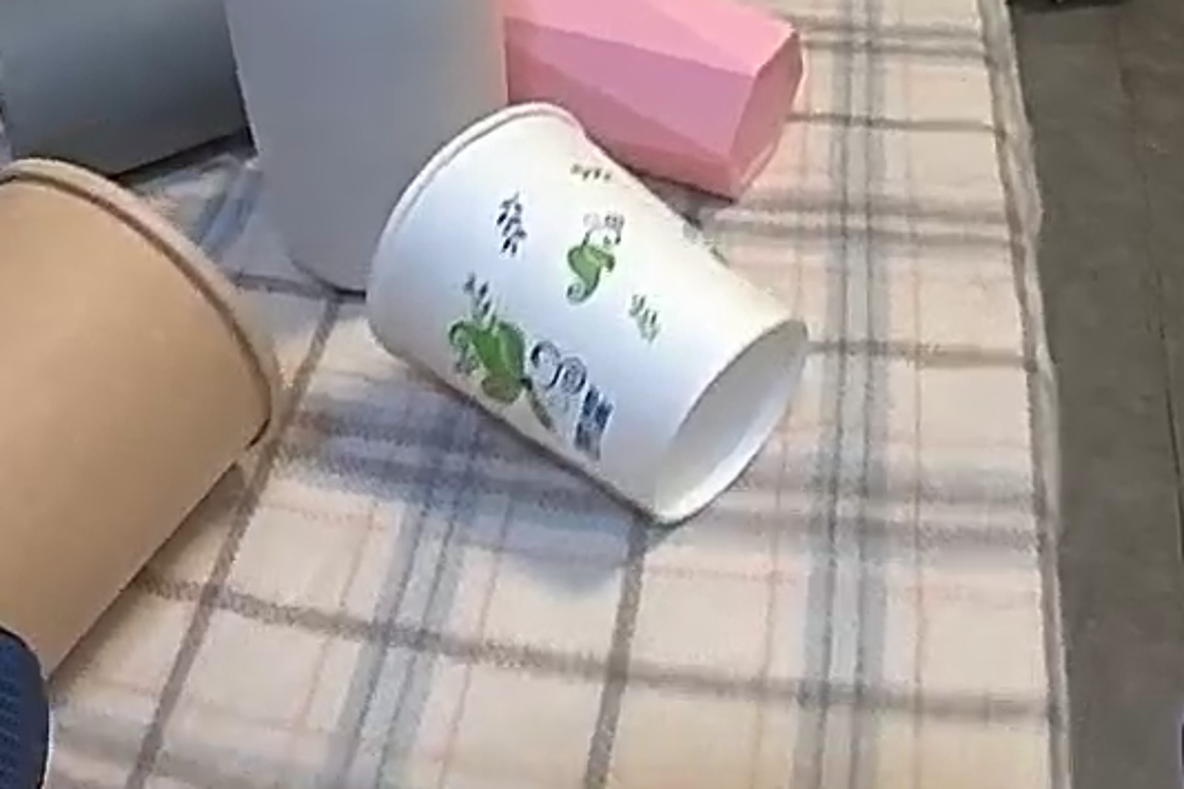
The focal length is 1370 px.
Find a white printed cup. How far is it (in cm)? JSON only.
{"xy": [593, 304], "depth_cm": 28.3}
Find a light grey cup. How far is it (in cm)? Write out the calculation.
Position in the image: (371, 60)
Endpoints: (242, 95), (505, 42)
Span in the image = sqrt((505 - 242)**2 + (95 - 42)**2) = 268 px
True span ~ 6.7 cm
Depth = focal length * true span / span in the image = 1370 * 6.7 / 268 = 34.2 cm
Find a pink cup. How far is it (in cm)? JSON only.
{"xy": [644, 60], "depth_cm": 37.6}
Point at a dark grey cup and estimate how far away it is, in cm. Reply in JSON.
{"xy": [107, 60], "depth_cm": 37.8}
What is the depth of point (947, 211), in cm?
39.1
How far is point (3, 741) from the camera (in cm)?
9.7
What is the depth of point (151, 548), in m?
0.275
